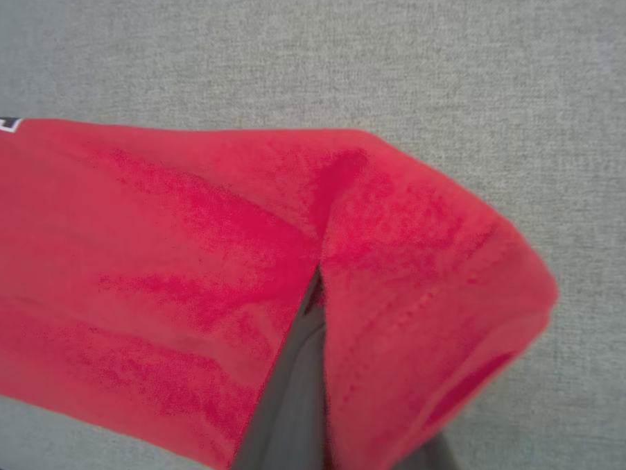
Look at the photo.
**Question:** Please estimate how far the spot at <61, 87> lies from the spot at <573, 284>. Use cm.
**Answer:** Estimated: 24.4 cm.

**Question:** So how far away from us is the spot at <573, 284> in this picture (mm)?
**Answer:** It's about 114 mm away.

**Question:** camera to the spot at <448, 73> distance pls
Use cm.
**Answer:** About 12.6 cm from the camera.

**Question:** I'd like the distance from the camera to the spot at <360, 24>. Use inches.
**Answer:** Looks like 5.3 in.

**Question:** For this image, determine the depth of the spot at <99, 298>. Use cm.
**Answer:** Approximately 15.9 cm.

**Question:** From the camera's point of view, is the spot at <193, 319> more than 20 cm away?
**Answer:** nope

